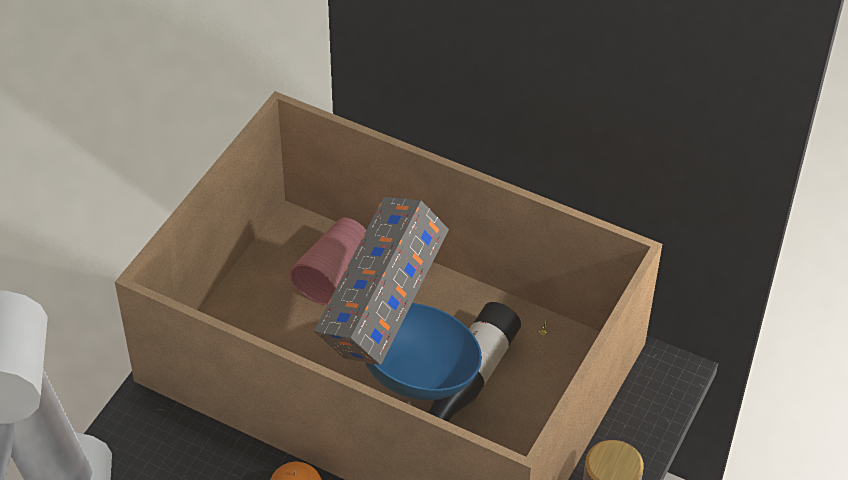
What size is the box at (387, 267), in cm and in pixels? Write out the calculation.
Physical size ≈ 22.7 cm
Endpoints: (343, 356), (420, 201)
Size in pixels = √((420 − 343)² + (356 − 201)²) = 173 px
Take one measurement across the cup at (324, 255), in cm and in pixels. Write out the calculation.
Physical size ≈ 12.6 cm
Endpoints: (304, 295), (344, 218)
Size in pixels = √((344 − 304)² + (295 − 218)²) = 87 px
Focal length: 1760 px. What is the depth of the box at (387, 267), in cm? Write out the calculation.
Distance from the camera = focal length × physical size ÷ size in pixels = 1760 × 22.7 ÷ 173 = 230.9 cm
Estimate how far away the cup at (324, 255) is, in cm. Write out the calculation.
Distance from the camera = focal length × physical size ÷ size in pixels = 1760 × 12.6 ÷ 87 = 254.9 cm
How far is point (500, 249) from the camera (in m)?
2.495
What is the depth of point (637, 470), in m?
2.235
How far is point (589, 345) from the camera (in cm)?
249.7
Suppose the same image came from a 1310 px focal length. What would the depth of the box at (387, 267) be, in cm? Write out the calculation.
Distance from the camera = focal length × physical size ÷ size in pixels = 1310 × 22.7 ÷ 173 = 171.9 cm
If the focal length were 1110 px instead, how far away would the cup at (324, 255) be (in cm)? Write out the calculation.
Distance from the camera = focal length × physical size ÷ size in pixels = 1110 × 12.6 ÷ 87 = 160.8 cm
